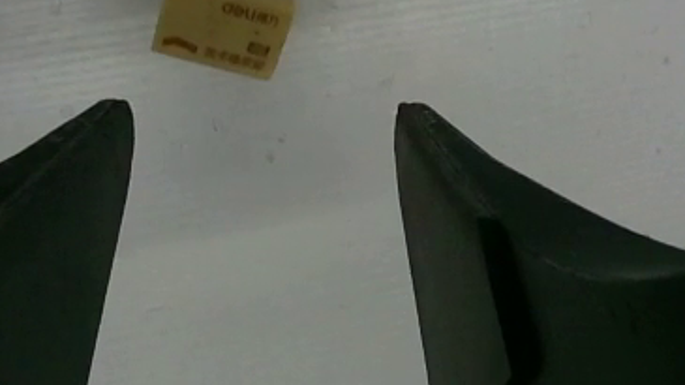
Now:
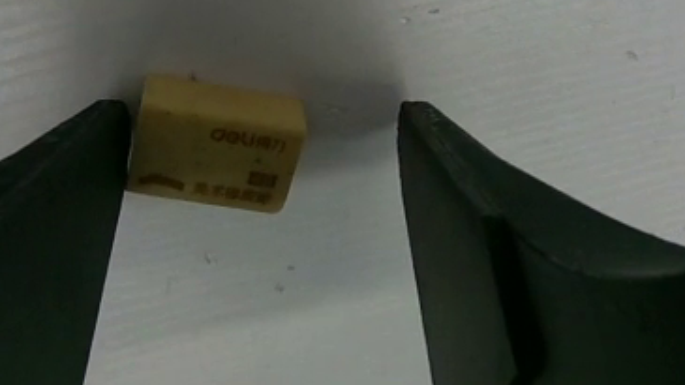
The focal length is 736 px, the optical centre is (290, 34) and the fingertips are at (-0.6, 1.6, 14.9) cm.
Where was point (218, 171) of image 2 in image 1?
[225, 39]
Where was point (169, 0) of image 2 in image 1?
out of view
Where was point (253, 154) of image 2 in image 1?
[253, 27]
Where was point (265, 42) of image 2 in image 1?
out of view
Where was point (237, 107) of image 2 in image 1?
out of view
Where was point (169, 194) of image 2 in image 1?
[185, 56]
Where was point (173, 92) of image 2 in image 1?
out of view
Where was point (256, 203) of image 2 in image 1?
[252, 69]
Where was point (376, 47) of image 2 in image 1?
out of view
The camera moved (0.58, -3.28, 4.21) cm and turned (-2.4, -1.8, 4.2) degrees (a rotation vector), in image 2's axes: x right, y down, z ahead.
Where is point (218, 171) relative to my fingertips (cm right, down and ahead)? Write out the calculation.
In image 1: (225, 39)
Lens distortion: small
Corrected for the turn = (225, 39) rotated by (2.4, 1.8, -4.2) degrees = (248, 12)
Parallax in y = 12 - 171 = -159 px
Pixels from centre = 12 - 34 = -22 px
Depth = (focal length * move down - pixels from centre * move ahead) / parallax = (736 * (-3.28) - (-22) * 4.21) / (-159) = (-2414.08 - (-92.62)) / (-159) = -2321.46 / (-159) = 14.6 cm
Right of the camera = (x - centre x) * depth / focal length = (218 - 290) * 14.6 / 736 = -1.4 cm
Down from the camera = (y - centre y) * depth / focal length = (171 - 34) * 14.6 / 736 = 2.7 cm
From the fingertips = (right, down, depth) - fingertips = (-1.4, 2.7, 14.6) - (-0.6, 1.6, 14.9) = (-0.8, 1.1, -0.3) cm
Between the fingers? yes
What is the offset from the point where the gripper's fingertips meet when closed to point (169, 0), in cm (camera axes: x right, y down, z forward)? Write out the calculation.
In image 1: out of view, so can't triangulate
Estimated depth ≈ 14.1 cm
Right of the camera = (x - centre x) * depth / focal length = (169 - 290) * 14.1 / 736 = -2.3 cm
Down from the camera = (y - centre y) * depth / focal length = (0 - 34) * 14.1 / 736 = -0.7 cm
From the fingertips = (right, down, depth) - fingertips = (-2.3, -0.7, 14.1) - (-0.6, 1.6, 14.9) = (-1.7, -2.3, -0.8) cm
Between the fingers? no
